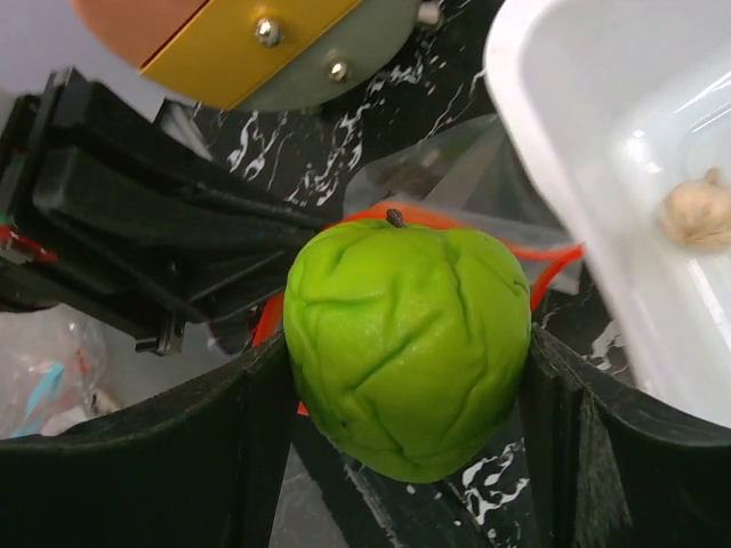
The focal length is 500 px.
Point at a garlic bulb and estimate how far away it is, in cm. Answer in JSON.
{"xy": [703, 222], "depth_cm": 28.7}
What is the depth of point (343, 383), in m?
0.109
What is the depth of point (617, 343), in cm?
35.0
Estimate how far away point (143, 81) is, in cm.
64.7
